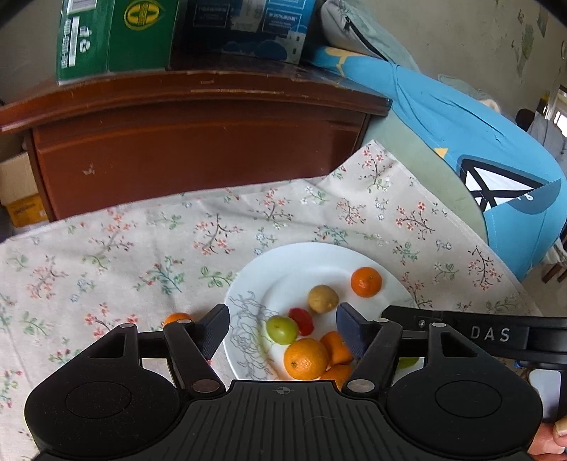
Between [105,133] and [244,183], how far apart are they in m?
0.192

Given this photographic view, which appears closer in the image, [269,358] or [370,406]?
[370,406]

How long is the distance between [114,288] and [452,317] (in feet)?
0.947

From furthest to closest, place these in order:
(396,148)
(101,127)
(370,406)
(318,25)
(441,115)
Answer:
(318,25), (396,148), (441,115), (101,127), (370,406)

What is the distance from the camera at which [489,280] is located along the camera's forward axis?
0.251 metres

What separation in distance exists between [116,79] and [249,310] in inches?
9.42

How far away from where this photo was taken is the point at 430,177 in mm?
309

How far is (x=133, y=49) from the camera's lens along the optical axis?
0.153 m

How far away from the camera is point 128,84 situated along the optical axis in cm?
17.2

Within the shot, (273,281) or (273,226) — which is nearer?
(273,281)

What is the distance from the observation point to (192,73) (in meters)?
0.195

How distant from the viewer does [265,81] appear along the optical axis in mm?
235

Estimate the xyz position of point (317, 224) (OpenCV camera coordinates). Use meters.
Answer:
(0.044, -0.027, 0.344)

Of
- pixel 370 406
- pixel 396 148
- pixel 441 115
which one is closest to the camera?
pixel 370 406

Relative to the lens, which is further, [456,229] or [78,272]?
[456,229]

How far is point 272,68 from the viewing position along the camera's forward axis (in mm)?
291

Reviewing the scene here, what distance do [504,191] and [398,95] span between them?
20.4 cm

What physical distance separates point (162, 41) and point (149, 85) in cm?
4.3

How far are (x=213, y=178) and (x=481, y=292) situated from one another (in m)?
0.366

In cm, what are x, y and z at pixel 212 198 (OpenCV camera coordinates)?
(-9.0, -5.9, 32.2)

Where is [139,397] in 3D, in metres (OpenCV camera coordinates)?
(-0.035, 0.036, 0.049)

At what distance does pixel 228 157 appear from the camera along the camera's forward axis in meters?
0.302

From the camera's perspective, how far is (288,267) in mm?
271
